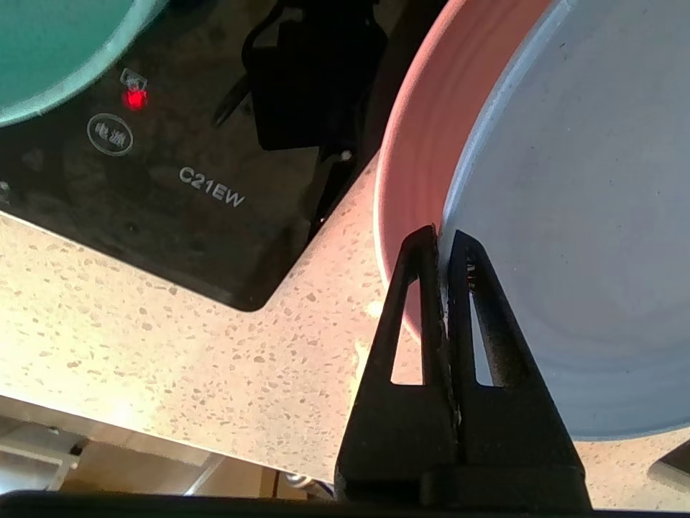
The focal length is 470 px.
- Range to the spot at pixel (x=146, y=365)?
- roughly 8.7 in
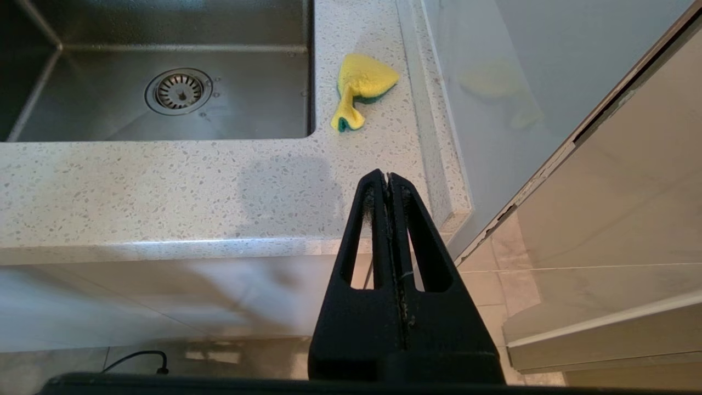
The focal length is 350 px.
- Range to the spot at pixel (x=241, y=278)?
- roughly 14.3 in
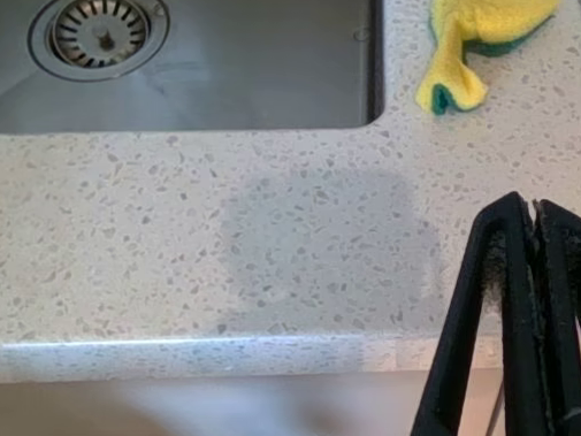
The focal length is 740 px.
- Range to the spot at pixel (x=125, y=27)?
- roughly 27.6 in
